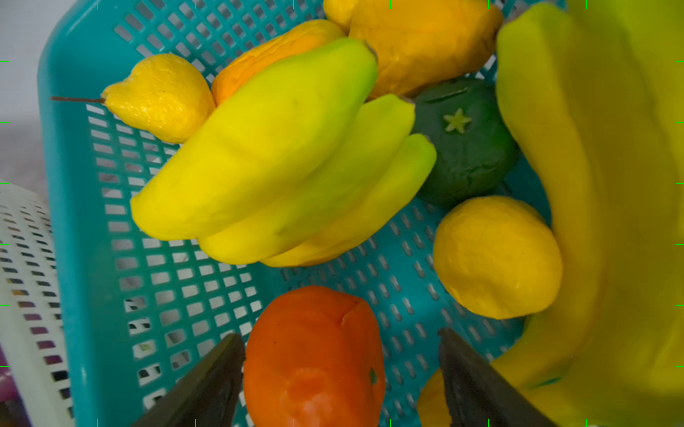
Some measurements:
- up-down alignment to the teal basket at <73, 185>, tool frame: Up: 4.2cm
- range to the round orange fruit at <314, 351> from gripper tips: 1.1cm
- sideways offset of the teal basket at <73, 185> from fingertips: Left: 13.2cm
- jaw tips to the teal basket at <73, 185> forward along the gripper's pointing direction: 5.2cm
